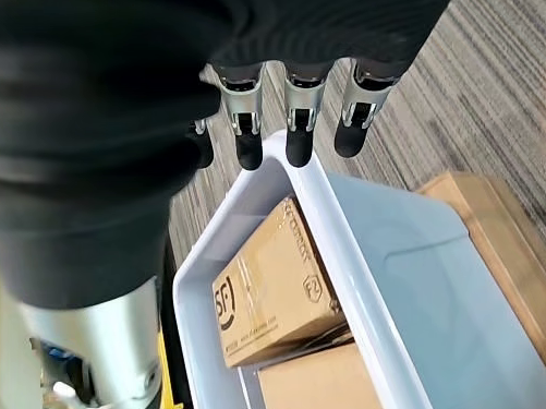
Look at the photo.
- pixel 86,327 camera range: 8 cm
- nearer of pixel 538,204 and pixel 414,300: pixel 414,300
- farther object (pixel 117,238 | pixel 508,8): pixel 508,8
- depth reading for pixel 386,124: 61 cm
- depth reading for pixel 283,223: 30 cm
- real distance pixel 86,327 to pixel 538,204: 53 cm
